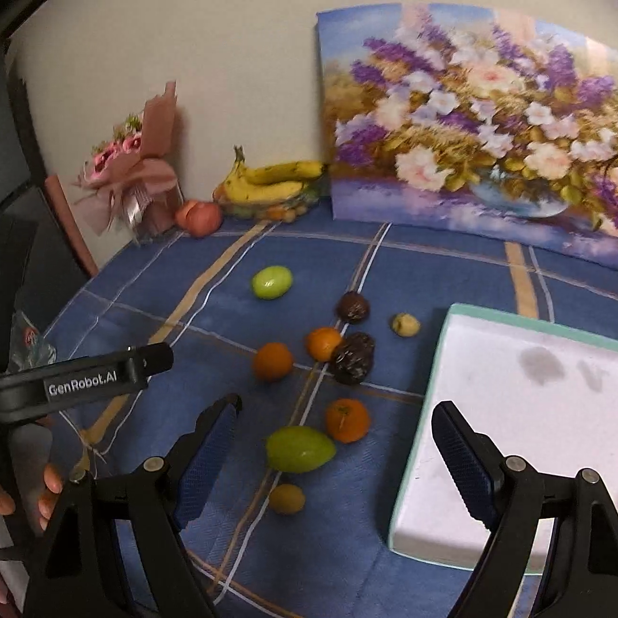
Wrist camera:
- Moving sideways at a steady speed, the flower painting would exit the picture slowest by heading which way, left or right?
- left
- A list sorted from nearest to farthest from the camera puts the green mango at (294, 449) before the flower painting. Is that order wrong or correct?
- correct
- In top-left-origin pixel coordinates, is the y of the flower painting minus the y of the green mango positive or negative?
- negative
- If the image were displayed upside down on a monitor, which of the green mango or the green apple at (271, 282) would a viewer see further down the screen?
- the green apple
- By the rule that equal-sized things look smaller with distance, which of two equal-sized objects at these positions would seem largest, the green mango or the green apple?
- the green mango
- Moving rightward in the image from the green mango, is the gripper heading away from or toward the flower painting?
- toward
